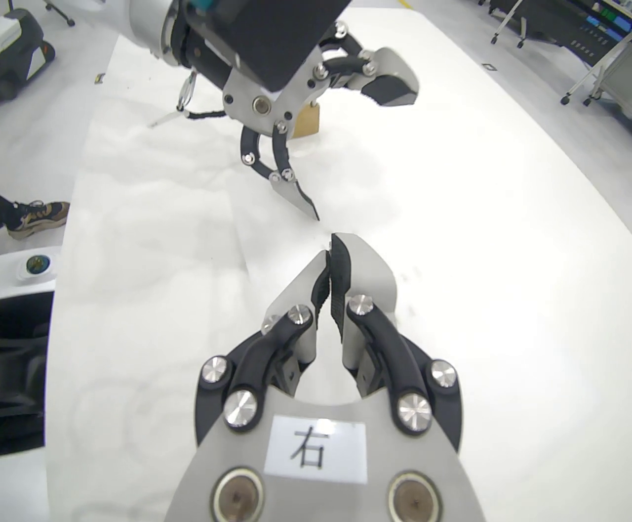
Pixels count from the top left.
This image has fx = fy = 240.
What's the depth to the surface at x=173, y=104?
11.6 in.
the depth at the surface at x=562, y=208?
10.0 in.
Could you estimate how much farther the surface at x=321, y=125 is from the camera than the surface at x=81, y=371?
5.1 in.
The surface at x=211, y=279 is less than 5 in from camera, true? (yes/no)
No.
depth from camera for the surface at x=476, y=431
6.0 in.
